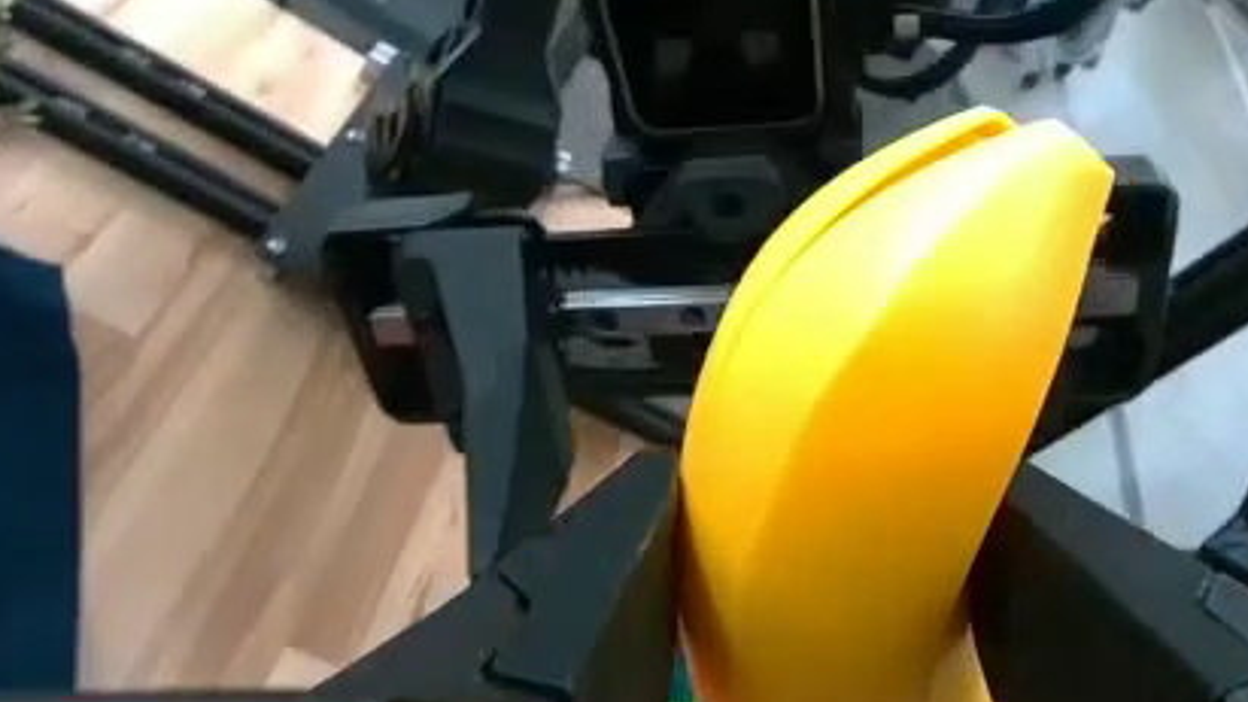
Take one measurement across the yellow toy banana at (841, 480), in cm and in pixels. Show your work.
Real span ≈ 2.9 cm
Opposite edges: (685, 463), (998, 499)
Span in the image = √((998 - 685)² + (499 - 463)²) = 315 px
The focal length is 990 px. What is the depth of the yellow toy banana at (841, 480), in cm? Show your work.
Distance from the camera = focal length × real span / span in the image = 990 × 2.9 / 315 = 9.1 cm
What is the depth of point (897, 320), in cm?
8.3
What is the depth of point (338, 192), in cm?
57.6
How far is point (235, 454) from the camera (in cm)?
49.1
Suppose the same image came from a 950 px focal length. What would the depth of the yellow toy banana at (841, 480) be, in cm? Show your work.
Distance from the camera = focal length × real span / span in the image = 950 × 2.9 / 315 = 8.7 cm
